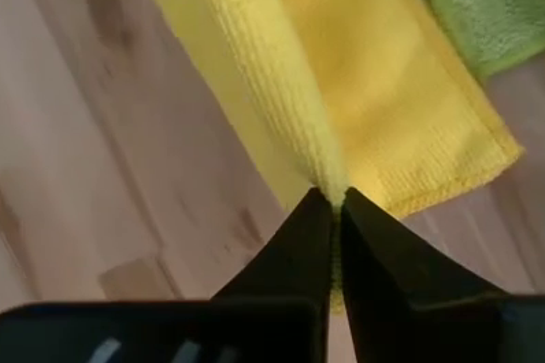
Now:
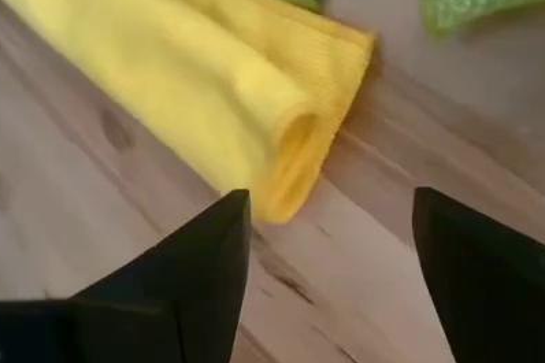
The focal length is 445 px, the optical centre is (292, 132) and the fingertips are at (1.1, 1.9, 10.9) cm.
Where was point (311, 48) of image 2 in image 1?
[456, 124]
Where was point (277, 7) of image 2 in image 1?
[449, 61]
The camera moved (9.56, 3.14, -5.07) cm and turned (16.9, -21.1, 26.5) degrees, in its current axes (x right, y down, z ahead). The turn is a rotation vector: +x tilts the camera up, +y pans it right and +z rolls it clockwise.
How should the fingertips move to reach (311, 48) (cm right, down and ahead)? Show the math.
Match in image 1: (456, 124)
Lens distortion: small
Without the rotation = (456, 124) rotated by (-16.9, 21.1, -26.5) degrees = (687, 131)
Disparity in x = 687 - 311 = 376 px
Pixels from centre = 687 - 292 = 395 px
Depth = (focal length * move right - pixels from centre * move ahead) / disparity = (445 * 9.56 - 395 * (-5.07)) / 376 = (4254.2 - (-2002.65)) / 376 = 6256.85 / 376 = 16.6 cm
Right of the camera = (x - centre x) * depth / focal length = (311 - 292) * 16.6 / 445 = 0.7 cm
Down from the camera = (y - centre y) * depth / focal length = (48 - 132) * 16.6 / 445 = -3.1 cm
Offset = (right, down, depth) - fingertips = (0.7, -3.1, 16.6) - (1.1, 1.9, 10.9) = (-0.4, -5.0, 5.7) cm
Is that point where the fingertips would close? no
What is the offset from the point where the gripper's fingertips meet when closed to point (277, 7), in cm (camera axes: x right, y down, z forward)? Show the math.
Match in image 1: (449, 61)
Lens distortion: small
Without the rotation = (449, 61) rotated by (-16.9, 21.1, -26.5) degrees = (627, 72)
Disparity in x = 627 - 277 = 350 px
Pixels from centre = 627 - 292 = 335 px
Depth = (focal length * move right - pixels from centre * move ahead) / disparity = (445 * 9.56 - 335 * (-5.07)) / 350 = (4254.2 - (-1698.45)) / 350 = 5952.65 / 350 = 17.0 cm
Right of the camera = (x - centre x) * depth / focal length = (277 - 292) * 17.0 / 445 = -0.6 cm
Down from the camera = (y - centre y) * depth / focal length = (7 - 132) * 17.0 / 445 = -4.8 cm
Offset = (right, down, depth) - fingertips = (-0.6, -4.8, 17.0) - (1.1, 1.9, 10.9) = (-1.7, -6.7, 6.1) cm
Is that point where the fingertips would close? no
